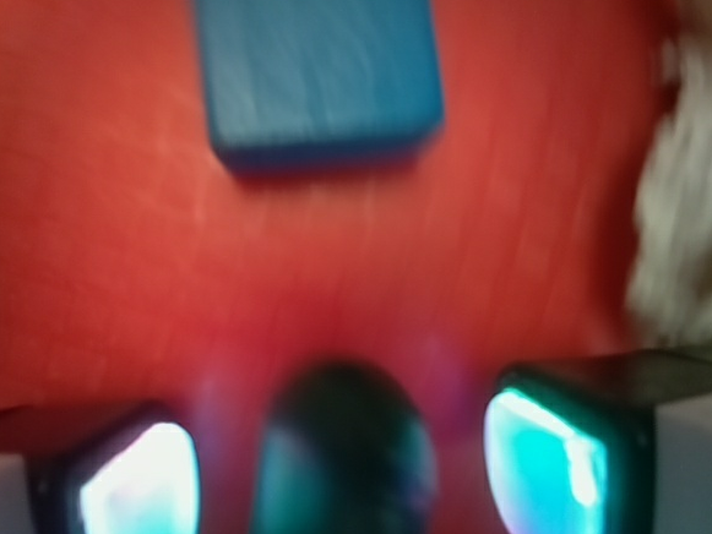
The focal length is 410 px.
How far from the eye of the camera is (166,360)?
0.07 metres

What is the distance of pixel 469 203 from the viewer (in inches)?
2.85

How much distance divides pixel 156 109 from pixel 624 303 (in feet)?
0.30

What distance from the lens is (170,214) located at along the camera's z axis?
0.213ft

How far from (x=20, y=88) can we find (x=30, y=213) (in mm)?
21

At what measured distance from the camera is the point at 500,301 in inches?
2.91

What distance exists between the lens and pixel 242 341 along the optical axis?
0.221 feet

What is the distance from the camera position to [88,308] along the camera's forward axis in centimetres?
6.3

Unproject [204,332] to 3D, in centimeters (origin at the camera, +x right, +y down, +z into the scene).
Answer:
(-2.5, 1.1, 6.6)

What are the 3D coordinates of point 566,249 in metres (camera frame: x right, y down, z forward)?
(0.039, -0.003, 0.075)

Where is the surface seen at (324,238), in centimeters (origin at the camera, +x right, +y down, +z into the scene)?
(-0.5, -0.5, 6.9)

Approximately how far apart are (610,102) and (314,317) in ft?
0.23

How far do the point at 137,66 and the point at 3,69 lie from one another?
23 mm

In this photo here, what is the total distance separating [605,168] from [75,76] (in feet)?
0.31

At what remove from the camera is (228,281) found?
6.7 centimetres

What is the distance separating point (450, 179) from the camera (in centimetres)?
7.2

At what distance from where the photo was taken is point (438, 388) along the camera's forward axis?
72 mm

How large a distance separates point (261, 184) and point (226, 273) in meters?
0.02
